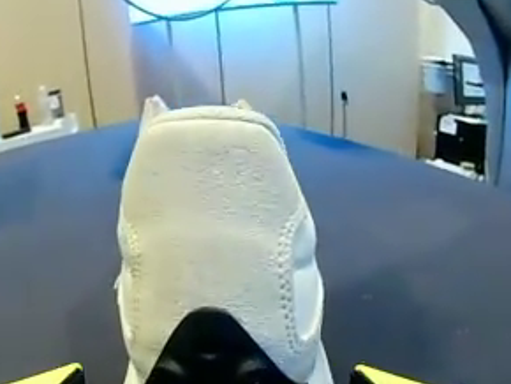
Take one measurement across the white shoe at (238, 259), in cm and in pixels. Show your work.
True size ≈ 5.2 cm
Endpoints: (121, 261), (313, 258)
Size in pixels = √((313 - 121)² + (261 - 258)²) = 192 px
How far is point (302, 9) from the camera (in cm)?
213.9
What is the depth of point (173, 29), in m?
1.985
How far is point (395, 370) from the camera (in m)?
0.156
